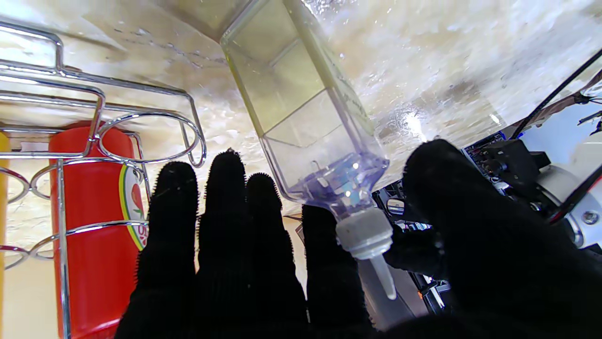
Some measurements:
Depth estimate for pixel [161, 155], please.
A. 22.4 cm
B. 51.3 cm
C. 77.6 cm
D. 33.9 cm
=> A. 22.4 cm
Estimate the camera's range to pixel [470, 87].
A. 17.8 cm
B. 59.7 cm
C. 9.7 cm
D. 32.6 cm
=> D. 32.6 cm
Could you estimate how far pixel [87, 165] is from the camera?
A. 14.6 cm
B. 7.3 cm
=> A. 14.6 cm
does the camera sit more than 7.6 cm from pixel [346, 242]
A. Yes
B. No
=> A. Yes
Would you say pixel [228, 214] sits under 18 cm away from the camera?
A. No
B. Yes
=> B. Yes
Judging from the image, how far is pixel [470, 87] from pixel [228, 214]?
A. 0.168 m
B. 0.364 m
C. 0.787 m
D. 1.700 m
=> B. 0.364 m
